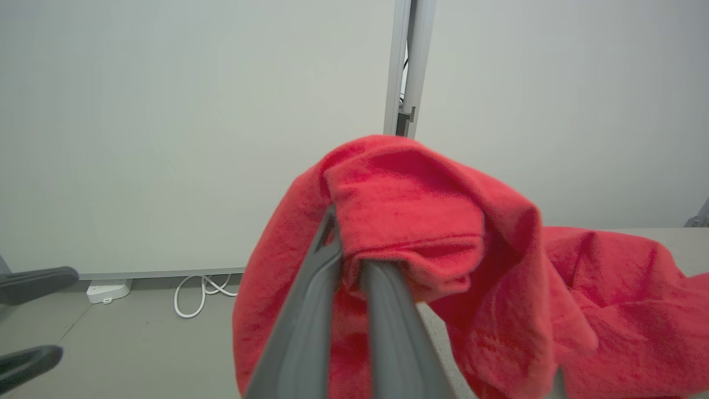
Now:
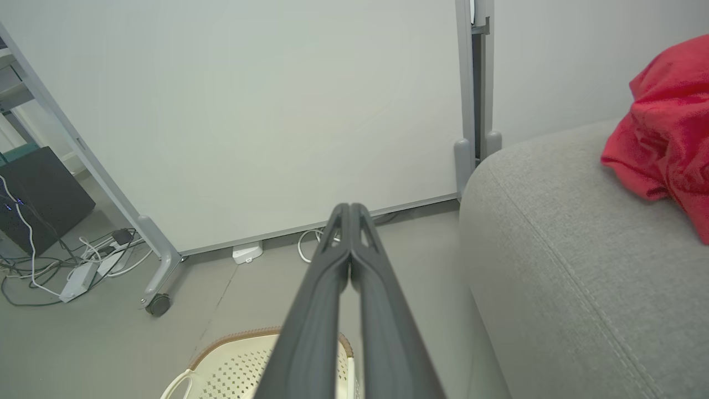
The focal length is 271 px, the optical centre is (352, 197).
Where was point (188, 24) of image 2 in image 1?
[91, 17]
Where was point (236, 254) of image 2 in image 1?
[92, 290]
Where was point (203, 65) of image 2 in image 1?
[98, 65]
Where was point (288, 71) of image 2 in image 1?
[203, 101]
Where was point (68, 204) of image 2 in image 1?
out of view
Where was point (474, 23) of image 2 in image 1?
[401, 108]
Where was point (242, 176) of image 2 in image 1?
[119, 200]
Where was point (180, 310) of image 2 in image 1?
out of view
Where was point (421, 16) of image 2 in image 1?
[354, 88]
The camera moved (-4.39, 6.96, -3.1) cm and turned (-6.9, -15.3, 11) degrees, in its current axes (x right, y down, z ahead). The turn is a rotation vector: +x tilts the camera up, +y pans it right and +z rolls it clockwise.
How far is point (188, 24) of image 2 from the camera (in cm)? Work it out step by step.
Match in image 1: (91, 17)
Lens distortion: too large to triangulate
Estimated depth ~ 54.8 cm
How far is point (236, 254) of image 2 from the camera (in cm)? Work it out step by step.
Match in image 1: (92, 290)
Lens distortion: too large to triangulate
Estimated depth ~ 89.6 cm
